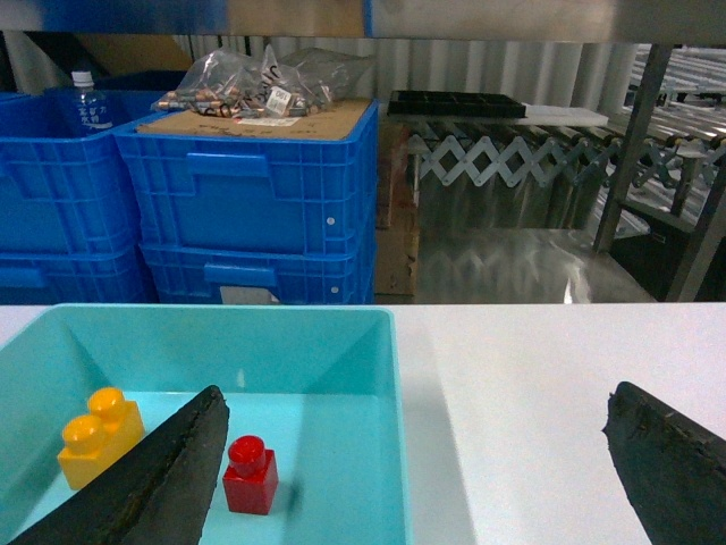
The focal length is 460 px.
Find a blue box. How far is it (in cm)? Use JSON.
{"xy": [306, 375], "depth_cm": 44.5}
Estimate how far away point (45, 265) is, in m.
0.63
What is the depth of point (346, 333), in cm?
42.5
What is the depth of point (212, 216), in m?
0.63
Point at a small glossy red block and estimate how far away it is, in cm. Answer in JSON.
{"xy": [251, 476], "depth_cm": 32.6}
